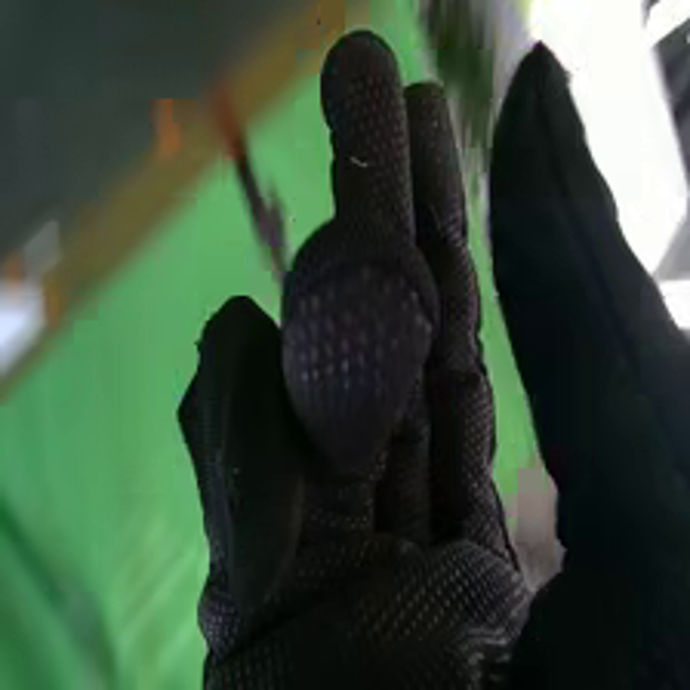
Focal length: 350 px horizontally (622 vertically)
The spot at (112, 571) appears at a camera distance of 44 inches.
Between the spot at (226, 72) and the spot at (127, 349), the nearer to the camera turns out to be the spot at (226, 72).
The picture puts the spot at (50, 472) at a depth of 41 inches.
From the viewpoint of this photo, the spot at (140, 146) is 10 inches away.
